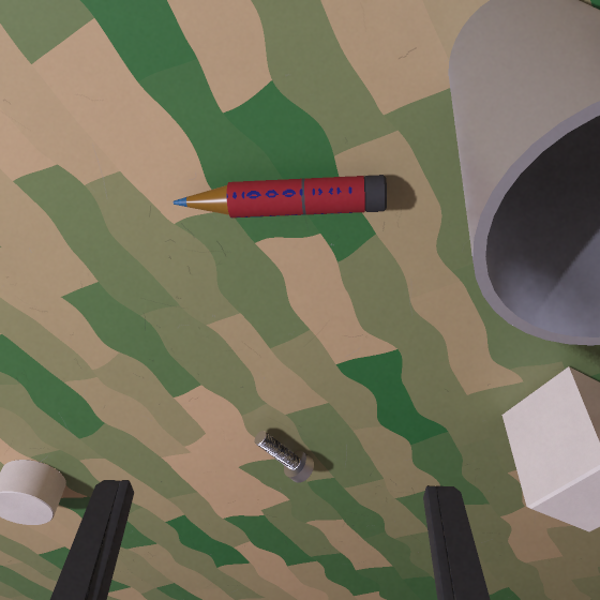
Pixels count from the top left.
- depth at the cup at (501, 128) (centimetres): 13.5
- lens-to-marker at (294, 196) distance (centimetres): 24.2
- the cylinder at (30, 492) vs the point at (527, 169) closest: point at (527, 169)
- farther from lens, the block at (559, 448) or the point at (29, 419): point at (29, 419)
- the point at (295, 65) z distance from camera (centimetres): 22.1
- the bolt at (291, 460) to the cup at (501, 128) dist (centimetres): 28.5
